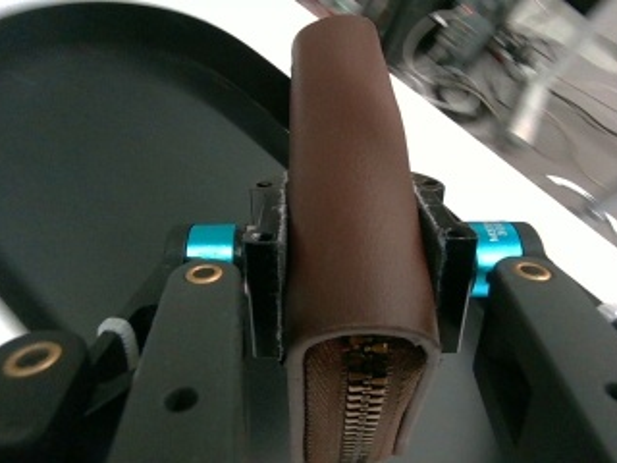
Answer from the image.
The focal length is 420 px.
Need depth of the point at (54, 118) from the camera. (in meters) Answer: 0.197
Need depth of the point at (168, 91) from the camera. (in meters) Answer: 0.225
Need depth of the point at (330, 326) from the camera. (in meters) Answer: 0.081
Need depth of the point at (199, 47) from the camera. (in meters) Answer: 0.231
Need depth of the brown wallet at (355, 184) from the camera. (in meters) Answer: 0.096
